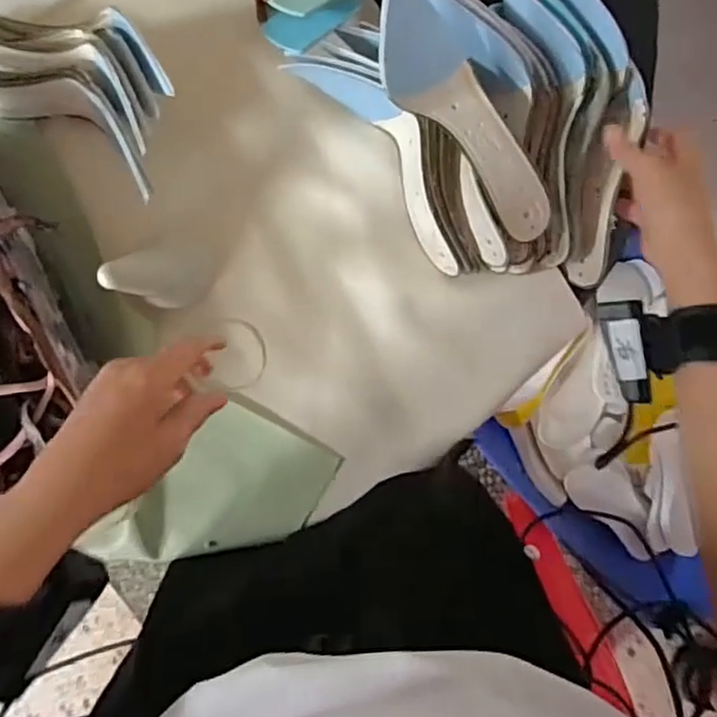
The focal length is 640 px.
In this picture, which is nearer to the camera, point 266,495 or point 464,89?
point 464,89

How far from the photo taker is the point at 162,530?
2.001 ft

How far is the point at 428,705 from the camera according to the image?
243 millimetres

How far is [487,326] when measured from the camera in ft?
1.818

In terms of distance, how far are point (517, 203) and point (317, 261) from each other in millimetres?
186

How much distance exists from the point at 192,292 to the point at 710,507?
415 millimetres

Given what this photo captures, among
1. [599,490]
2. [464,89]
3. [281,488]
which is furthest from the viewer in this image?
[599,490]

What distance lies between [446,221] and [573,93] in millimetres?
146

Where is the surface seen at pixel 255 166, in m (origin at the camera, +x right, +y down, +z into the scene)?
(-0.094, -0.177, 0.555)

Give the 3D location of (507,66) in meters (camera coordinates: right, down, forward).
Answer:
(0.118, -0.231, 0.467)

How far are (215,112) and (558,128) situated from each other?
302mm

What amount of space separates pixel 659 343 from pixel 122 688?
1.427ft

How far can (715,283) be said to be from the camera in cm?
41.0

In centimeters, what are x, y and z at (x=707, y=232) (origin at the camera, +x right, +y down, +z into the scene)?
(23.1, -8.6, 41.1)

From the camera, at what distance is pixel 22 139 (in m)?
0.549

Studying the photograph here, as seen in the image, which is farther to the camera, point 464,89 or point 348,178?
point 348,178

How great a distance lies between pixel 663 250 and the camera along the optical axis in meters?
0.435

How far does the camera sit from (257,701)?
298 millimetres

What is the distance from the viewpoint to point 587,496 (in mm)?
1151

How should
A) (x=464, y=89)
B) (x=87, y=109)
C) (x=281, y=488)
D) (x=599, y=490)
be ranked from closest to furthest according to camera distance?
(x=464, y=89) → (x=87, y=109) → (x=281, y=488) → (x=599, y=490)

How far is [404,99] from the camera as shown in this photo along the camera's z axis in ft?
1.445

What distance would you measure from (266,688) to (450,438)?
0.304m

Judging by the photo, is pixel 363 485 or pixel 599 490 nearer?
pixel 363 485
